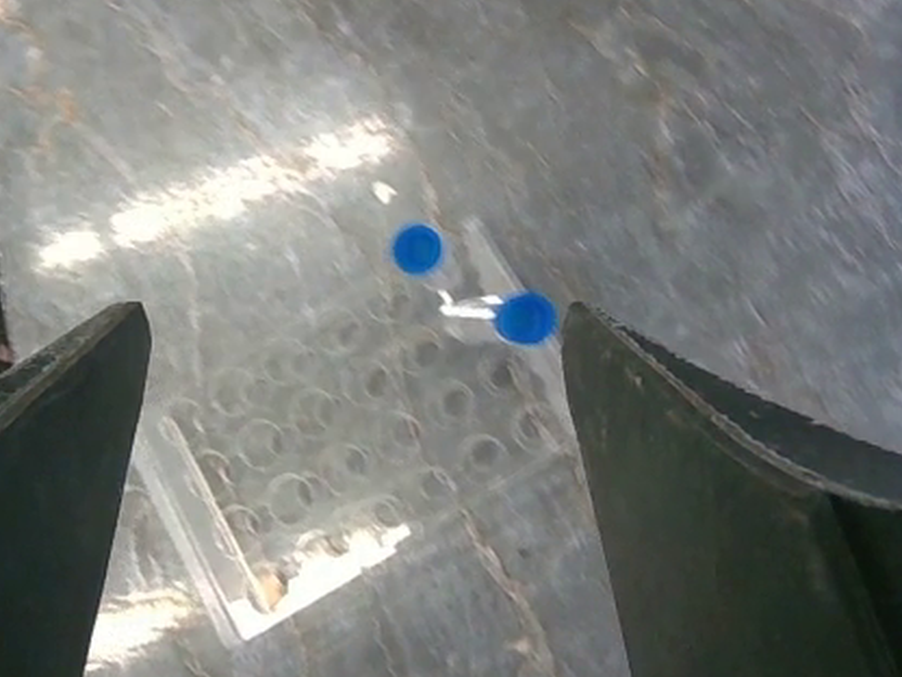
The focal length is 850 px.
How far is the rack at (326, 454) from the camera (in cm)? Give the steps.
Actual span ≈ 8.1 cm
Edge pixels: (291, 329), (417, 534)
Span in the image = √((417 − 291)² + (534 − 329)²) = 241 px
Distance = focal length × actual span / span in the image = 850 × 8.1 / 241 = 28.6 cm
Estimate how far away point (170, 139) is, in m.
0.323
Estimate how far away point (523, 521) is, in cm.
27.8
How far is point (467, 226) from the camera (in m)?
0.300
